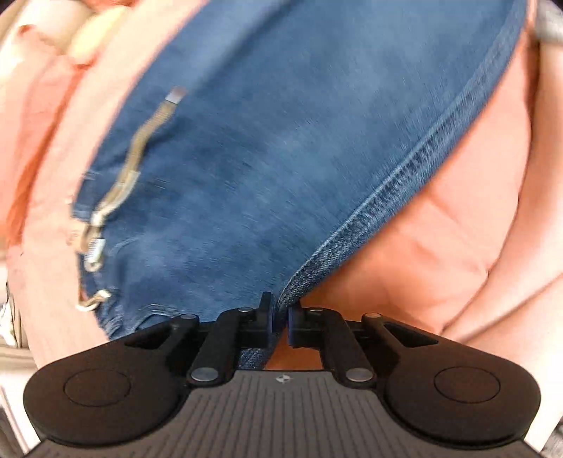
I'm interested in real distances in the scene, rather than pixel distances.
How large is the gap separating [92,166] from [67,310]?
10.46 inches

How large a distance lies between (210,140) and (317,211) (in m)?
0.118

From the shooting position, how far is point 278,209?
0.582 feet

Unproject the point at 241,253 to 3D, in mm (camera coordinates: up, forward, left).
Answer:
(-11, 185, 30)

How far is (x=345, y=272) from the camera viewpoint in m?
0.163

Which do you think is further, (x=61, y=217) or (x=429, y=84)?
(x=61, y=217)

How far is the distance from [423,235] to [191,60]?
0.315 metres

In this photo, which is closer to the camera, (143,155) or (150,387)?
(150,387)

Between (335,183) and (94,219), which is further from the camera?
(94,219)

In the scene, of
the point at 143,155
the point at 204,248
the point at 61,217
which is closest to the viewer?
the point at 204,248

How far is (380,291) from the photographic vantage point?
0.153 meters

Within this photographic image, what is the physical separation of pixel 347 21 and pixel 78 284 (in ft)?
1.633

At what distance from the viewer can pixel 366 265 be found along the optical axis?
158 mm

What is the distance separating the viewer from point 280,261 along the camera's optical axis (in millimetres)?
174

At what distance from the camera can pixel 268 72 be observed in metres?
0.198

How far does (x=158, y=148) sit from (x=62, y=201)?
14.16 inches

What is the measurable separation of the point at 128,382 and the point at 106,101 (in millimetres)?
512

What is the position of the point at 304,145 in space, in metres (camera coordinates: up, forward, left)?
(0.064, 0.170, -0.015)

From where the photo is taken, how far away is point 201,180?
20.9 centimetres

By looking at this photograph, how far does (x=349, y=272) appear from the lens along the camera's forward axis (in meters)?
0.162

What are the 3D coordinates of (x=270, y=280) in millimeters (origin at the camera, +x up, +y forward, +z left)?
(-30, 175, 9)

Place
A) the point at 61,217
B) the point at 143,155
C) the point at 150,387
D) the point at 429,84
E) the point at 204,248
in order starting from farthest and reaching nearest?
the point at 61,217 → the point at 143,155 → the point at 204,248 → the point at 429,84 → the point at 150,387

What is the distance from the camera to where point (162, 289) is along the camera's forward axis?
21.0 cm
